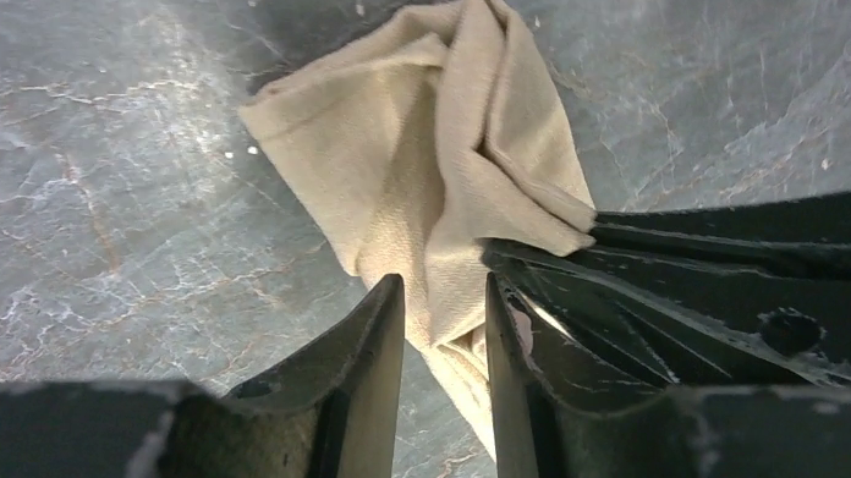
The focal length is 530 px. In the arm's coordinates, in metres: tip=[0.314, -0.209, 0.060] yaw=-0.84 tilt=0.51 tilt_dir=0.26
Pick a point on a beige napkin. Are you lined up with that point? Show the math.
Beige napkin: pixel (410, 132)
Going straight down, the gripper lands at: (431, 262)
Gap right in the picture ~ -0.004 m
Gap up in the picture ~ 0.040 m
Picture right, in the arm's axes = (cos(yaw), sin(yaw)) = (cos(-0.84), sin(-0.84)) = (0.667, -0.745)
Picture up, in the arm's axes = (-sin(yaw), cos(yaw)) = (0.745, 0.667)
Move = gap right * picture right + gap up * picture up = -0.004 * (0.667, -0.745) + 0.040 * (0.745, 0.667) = (0.027, 0.030) m
Target = tip + move = (0.314, -0.209) + (0.027, 0.030) = (0.341, -0.179) m
Length of the move = sqrt(0.027**2 + 0.030**2) = 0.040 m
Lined up (within 0.02 m)? 0.040 >= 0.02, so no
